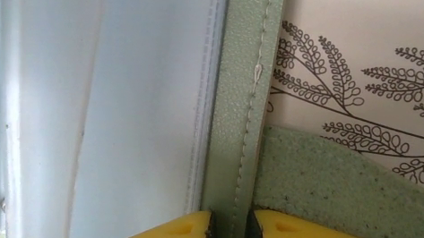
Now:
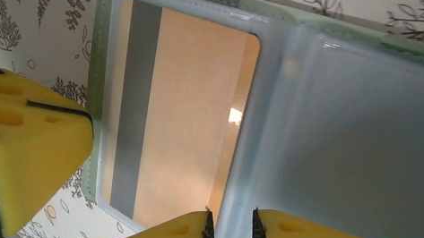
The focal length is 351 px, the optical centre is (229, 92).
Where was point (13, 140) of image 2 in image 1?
out of view
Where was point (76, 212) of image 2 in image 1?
out of view
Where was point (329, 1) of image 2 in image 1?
out of view
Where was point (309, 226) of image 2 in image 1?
on the gripper
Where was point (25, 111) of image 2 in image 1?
out of view
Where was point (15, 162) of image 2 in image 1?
out of view
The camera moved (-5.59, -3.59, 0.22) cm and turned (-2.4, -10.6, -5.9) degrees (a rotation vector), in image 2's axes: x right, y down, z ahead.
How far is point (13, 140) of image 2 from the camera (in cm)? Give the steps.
In image 1: out of view, so can't triangulate
Depth by eye ≈ 9.6 cm
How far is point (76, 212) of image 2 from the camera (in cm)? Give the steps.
In image 1: out of view, so can't triangulate
Depth by eye ≈ 17.7 cm
